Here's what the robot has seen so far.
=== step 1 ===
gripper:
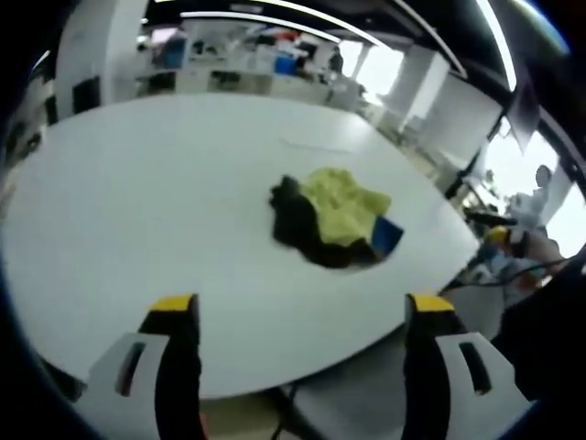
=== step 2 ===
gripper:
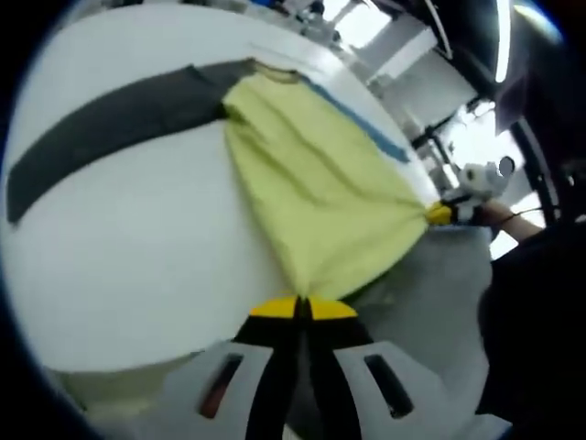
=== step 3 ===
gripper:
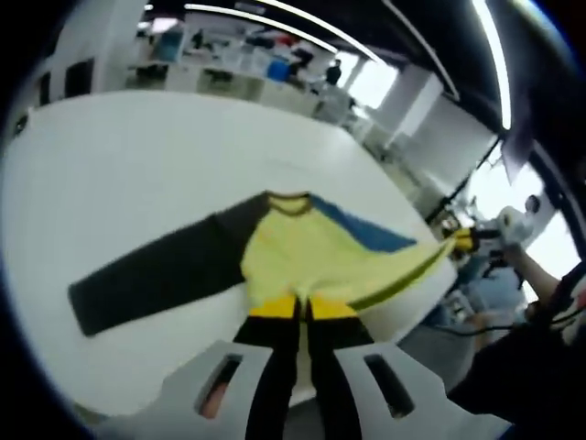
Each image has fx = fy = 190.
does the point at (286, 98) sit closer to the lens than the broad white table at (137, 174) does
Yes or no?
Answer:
no
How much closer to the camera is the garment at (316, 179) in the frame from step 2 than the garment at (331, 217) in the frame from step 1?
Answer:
6in
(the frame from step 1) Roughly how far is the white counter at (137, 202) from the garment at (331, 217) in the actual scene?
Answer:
16in
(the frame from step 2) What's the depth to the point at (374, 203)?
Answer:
10in
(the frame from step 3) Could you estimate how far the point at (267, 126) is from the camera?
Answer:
30in
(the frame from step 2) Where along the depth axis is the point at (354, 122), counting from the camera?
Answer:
16in
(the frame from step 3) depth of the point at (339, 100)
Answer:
83in
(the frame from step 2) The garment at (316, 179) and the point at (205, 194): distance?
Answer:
5in
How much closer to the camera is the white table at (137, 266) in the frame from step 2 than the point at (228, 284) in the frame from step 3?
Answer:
7in
